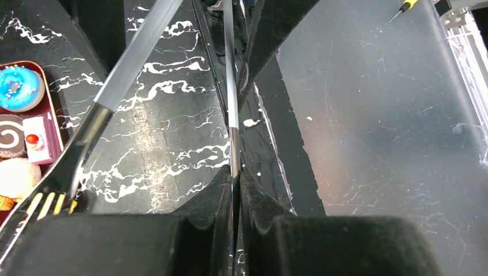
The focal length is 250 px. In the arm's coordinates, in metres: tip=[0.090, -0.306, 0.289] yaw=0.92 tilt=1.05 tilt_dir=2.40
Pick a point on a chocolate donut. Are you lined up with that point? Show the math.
Chocolate donut: at (12, 146)
Going straight down, the gripper lands at: (212, 176)
Gap right in the picture ~ -0.282 m
Gap up in the picture ~ 0.039 m
Picture right, in the arm's axes = (cos(yaw), sin(yaw)) = (cos(0.92), sin(0.92)) = (0.606, 0.796)
Picture up, in the arm's axes = (-sin(yaw), cos(yaw)) = (-0.796, 0.606)
Move = gap right * picture right + gap up * picture up = -0.282 * (0.606, 0.796) + 0.039 * (-0.796, 0.606) = (-0.202, -0.201) m
New position = tip + move = (0.090, -0.306) + (-0.202, -0.201) = (-0.112, -0.507) m
Length of the move = sqrt((-0.202)**2 + (-0.201)**2) = 0.285 m
Lined up (within 0.02 m)? 0.285 >= 0.02, so no
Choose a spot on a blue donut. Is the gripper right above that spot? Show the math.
Blue donut: at (22, 88)
Going straight down, the gripper lands at: (212, 176)
Gap right in the picture ~ -0.283 m
Gap up in the picture ~ 0.125 m
Picture right, in the arm's axes = (cos(yaw), sin(yaw)) = (cos(0.92), sin(0.92)) = (0.606, 0.796)
Picture up, in the arm's axes = (-sin(yaw), cos(yaw)) = (-0.796, 0.606)
Move = gap right * picture right + gap up * picture up = -0.283 * (0.606, 0.796) + 0.125 * (-0.796, 0.606) = (-0.271, -0.150) m
New position = tip + move = (0.090, -0.306) + (-0.271, -0.150) = (-0.181, -0.456) m
Length of the move = sqrt((-0.271)**2 + (-0.150)**2) = 0.310 m
Lined up (within 0.02 m)? 0.310 >= 0.02, so no
